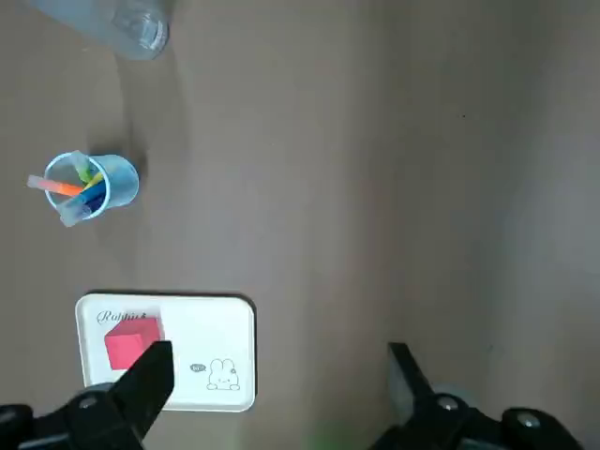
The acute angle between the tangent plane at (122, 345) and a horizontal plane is 1 deg.
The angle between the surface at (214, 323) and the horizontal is 2 deg.
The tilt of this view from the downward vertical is 11 deg.
